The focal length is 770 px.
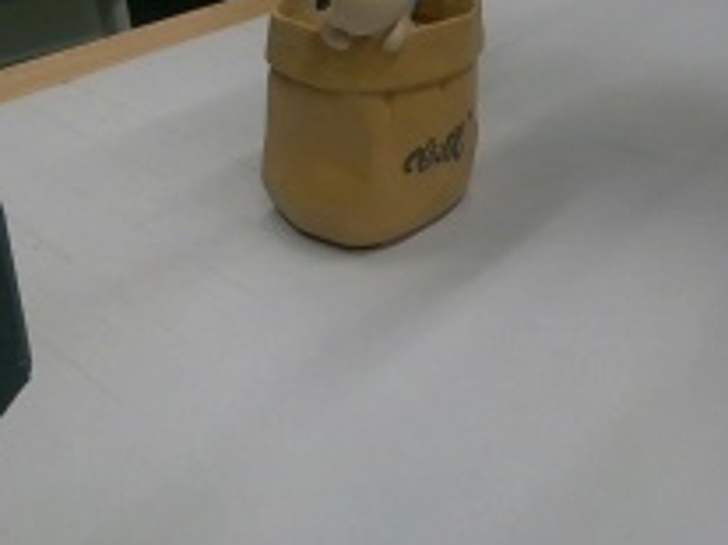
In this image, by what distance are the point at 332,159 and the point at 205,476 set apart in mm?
115

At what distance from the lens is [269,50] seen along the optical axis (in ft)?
0.855

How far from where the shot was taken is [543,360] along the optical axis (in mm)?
232

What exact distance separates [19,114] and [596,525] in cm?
33.8

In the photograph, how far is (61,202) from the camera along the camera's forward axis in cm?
31.3

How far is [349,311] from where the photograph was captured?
0.253 metres

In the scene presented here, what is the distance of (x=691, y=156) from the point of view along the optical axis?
0.339 meters

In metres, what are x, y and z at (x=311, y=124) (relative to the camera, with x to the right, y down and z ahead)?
(-0.018, -0.050, 0.258)

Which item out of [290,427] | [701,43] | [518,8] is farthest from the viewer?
[518,8]

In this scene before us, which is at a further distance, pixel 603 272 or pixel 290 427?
pixel 603 272

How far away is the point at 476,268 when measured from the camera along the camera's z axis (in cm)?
27.2

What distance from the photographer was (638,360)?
231 millimetres

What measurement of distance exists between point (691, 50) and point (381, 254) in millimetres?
274

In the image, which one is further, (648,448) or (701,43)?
(701,43)

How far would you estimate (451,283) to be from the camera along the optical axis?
0.264m

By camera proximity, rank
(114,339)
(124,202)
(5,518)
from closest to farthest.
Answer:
1. (5,518)
2. (114,339)
3. (124,202)

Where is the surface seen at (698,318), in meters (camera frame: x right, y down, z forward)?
(0.108, 0.015, 0.248)

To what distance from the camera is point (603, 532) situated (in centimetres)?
18.3

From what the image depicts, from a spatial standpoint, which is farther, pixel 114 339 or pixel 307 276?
pixel 307 276

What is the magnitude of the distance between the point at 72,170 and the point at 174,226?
0.241ft

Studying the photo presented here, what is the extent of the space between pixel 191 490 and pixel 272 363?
0.050 metres

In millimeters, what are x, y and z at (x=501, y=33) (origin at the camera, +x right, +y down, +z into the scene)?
(85, -148, 471)
